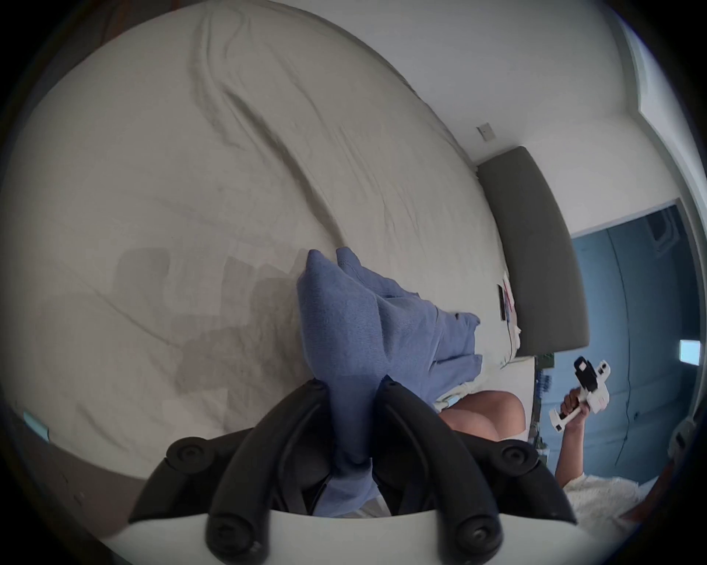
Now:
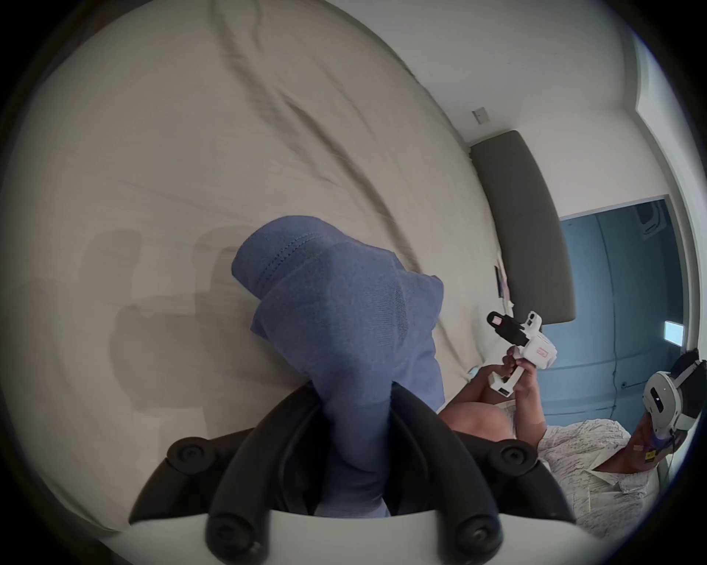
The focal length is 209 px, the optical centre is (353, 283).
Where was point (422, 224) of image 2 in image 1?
[369, 204]
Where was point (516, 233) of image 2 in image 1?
[525, 252]
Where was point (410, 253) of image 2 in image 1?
[336, 226]
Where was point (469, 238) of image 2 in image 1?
[456, 243]
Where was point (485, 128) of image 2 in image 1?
[491, 145]
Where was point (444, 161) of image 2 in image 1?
[430, 163]
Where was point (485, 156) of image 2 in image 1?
[493, 175]
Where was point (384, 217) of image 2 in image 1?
[300, 183]
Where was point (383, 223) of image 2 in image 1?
[298, 188]
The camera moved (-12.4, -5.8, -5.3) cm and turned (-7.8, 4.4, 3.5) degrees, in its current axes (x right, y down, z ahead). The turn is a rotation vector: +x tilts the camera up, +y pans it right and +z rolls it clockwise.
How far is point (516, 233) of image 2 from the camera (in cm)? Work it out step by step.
Match in image 1: (525, 252)
Lens distortion: too large to triangulate
Depth by eye ≈ 112.3 cm
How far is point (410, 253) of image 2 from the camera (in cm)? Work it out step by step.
Match in image 1: (336, 226)
Lens distortion: small
With the camera's turn undone = (336, 226) rotated by (7.8, -4.4, -3.5) degrees = (314, 195)
Disparity in x = 314 - 410 = -96 px
Pixels from centre = 314 - 353 = -39 px
Depth = (focal length * move right - pixels from centre * move ahead) / disparity = (209 * (-12.4) - (-39) * (-5.3)) / (-96) = (-2591.6 - 206.7) / (-96) = -2798.3 / (-96) = 29.1 cm
